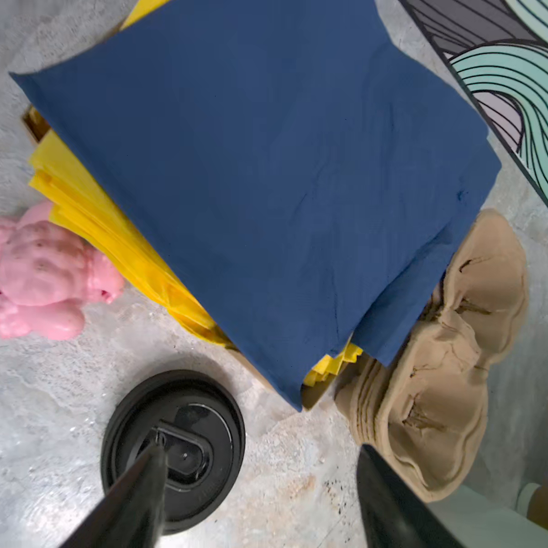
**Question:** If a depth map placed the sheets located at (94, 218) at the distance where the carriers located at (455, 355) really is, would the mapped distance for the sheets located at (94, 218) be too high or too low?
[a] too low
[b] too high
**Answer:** [b]

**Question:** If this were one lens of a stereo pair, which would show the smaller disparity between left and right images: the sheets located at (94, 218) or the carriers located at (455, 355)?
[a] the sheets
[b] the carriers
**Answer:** [b]

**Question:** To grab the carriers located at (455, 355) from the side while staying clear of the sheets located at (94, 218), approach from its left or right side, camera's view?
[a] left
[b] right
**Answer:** [b]

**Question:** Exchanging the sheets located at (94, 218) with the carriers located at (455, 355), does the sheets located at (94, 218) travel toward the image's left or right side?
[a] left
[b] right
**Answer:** [b]

